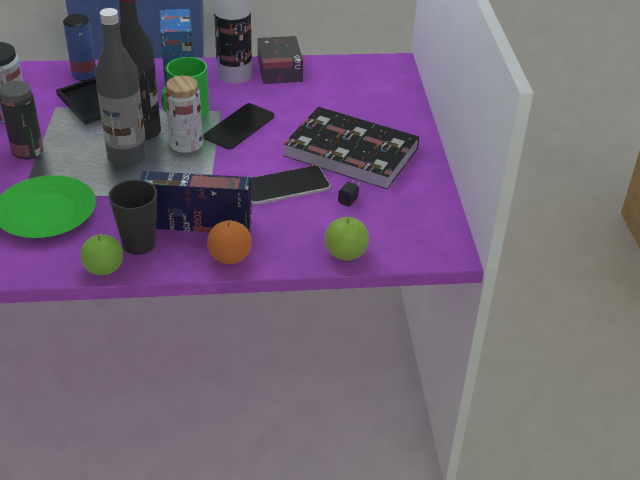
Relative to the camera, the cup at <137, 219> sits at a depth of 5 ft.
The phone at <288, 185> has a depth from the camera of 6 ft.
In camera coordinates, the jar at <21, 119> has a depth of 6 ft.
